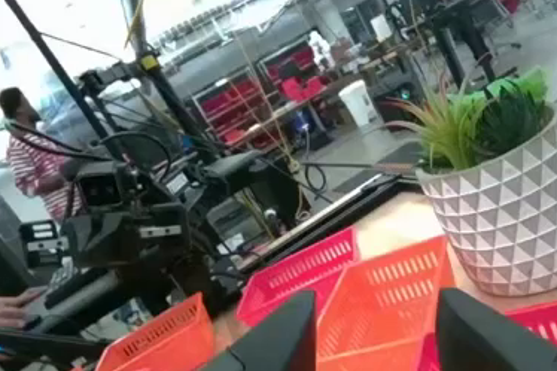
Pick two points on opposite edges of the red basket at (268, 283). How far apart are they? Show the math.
Physical span ≈ 16.4 cm
Edges: (238, 319), (356, 260)
Span in the image = √((356 - 238)² + (319 - 260)²) = 132 px
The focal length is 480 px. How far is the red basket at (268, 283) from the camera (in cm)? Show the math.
Depth = focal length × physical span / span in the image = 480 × 16.4 / 132 = 59.6 cm
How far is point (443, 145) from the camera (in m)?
0.385
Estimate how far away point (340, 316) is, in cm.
46.0
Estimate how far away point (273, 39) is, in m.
3.655
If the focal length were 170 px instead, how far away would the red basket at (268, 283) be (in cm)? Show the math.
Depth = focal length × physical span / span in the image = 170 × 16.4 / 132 = 21.1 cm
